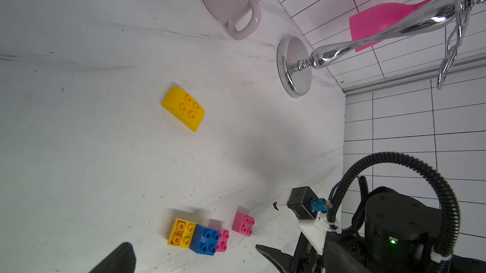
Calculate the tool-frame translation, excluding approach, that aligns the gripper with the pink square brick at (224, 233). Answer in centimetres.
It's 0.1 centimetres left and 17.3 centimetres down.
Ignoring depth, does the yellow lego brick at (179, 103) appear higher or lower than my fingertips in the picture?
The yellow lego brick at (179, 103) is higher in the picture.
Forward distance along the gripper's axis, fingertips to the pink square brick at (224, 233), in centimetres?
Close to 15.3 centimetres.
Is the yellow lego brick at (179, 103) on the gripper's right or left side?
Easy: left.
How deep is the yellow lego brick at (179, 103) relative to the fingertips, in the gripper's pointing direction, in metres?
0.204 metres or so.
